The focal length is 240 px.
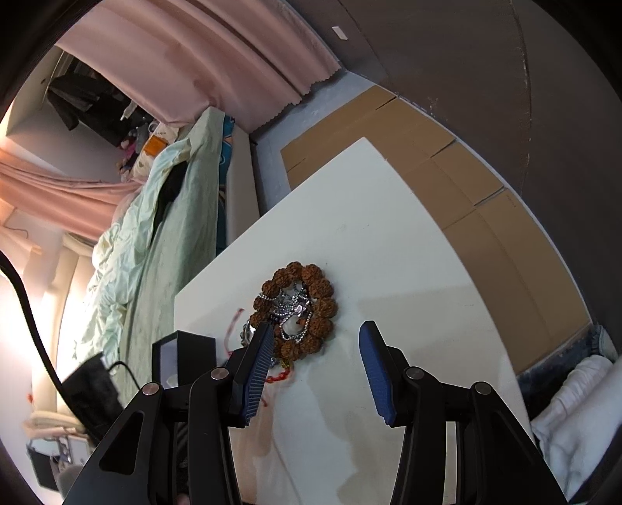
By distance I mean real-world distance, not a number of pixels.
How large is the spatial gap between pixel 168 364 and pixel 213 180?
0.68m

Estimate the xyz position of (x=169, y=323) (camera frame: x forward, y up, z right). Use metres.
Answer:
(0.413, -0.114, -0.295)

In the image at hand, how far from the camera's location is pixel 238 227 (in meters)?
0.76

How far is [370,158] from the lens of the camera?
23.3cm

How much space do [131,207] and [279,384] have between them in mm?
1340

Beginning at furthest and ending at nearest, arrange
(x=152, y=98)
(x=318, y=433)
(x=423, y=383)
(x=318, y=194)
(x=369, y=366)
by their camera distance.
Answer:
(x=152, y=98) → (x=318, y=194) → (x=318, y=433) → (x=369, y=366) → (x=423, y=383)

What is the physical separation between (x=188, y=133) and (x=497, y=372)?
1583 mm

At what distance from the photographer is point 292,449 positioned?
6.94 inches

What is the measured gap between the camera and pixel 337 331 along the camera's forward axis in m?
0.20

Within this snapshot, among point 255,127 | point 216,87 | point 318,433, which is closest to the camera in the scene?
point 318,433

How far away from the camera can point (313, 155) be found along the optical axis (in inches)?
41.38

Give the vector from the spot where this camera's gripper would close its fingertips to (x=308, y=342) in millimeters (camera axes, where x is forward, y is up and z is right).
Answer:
(63, -26, -6)

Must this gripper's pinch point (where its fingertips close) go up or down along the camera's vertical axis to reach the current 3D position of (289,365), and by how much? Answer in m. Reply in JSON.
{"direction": "down", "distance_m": 0.054}

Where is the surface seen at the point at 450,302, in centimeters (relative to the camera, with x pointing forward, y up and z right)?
(14.6, -2.4, 9.4)

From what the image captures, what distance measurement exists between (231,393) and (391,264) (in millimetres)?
153

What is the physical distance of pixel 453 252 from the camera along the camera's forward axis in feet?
0.51

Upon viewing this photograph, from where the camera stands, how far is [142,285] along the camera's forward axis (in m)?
0.62

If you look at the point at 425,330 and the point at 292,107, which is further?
the point at 292,107

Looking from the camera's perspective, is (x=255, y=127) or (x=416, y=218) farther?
(x=255, y=127)

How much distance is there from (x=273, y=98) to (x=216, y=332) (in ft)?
5.00

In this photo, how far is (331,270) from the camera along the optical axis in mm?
221

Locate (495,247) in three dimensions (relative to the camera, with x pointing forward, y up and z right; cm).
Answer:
(48.1, 5.1, 46.1)

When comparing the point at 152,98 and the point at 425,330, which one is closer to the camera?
the point at 425,330

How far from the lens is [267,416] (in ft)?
0.68

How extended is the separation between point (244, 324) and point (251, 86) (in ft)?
4.91

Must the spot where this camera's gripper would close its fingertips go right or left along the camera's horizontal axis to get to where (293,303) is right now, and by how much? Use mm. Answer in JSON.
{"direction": "left", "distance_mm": 20}

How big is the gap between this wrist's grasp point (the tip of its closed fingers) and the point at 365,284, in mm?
80
